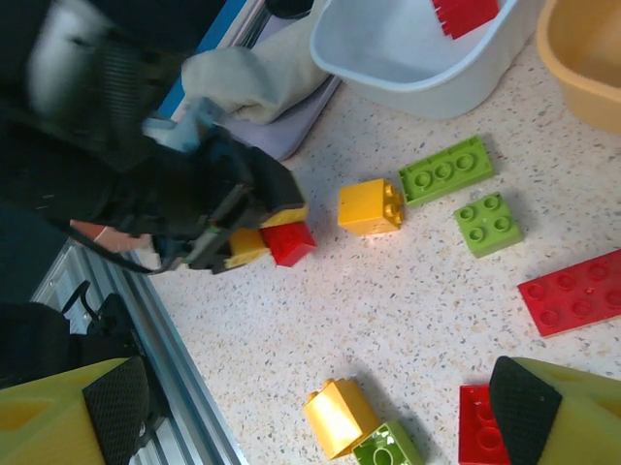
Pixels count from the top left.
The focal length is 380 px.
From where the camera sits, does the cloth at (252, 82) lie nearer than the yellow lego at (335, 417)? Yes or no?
No.

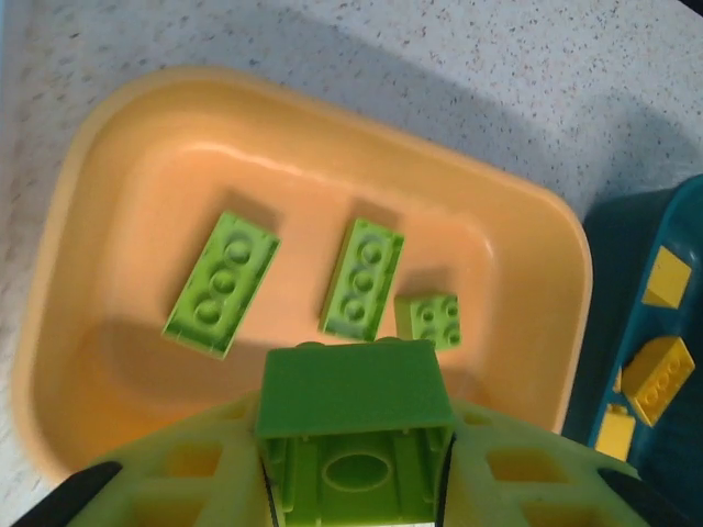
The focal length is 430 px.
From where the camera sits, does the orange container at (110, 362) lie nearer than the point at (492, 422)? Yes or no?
No.

